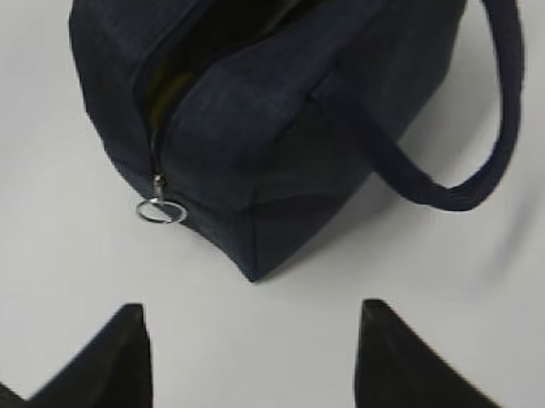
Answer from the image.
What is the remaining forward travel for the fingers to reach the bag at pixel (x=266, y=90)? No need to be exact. 168 millimeters
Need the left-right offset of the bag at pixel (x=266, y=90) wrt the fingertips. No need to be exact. 10 millimeters right
